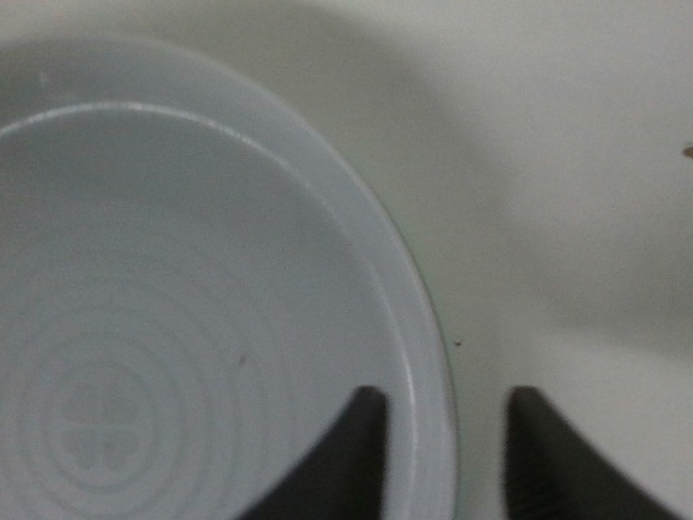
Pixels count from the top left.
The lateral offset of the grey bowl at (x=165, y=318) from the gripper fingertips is 3 inches left.
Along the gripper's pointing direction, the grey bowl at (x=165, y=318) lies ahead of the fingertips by 3 inches.
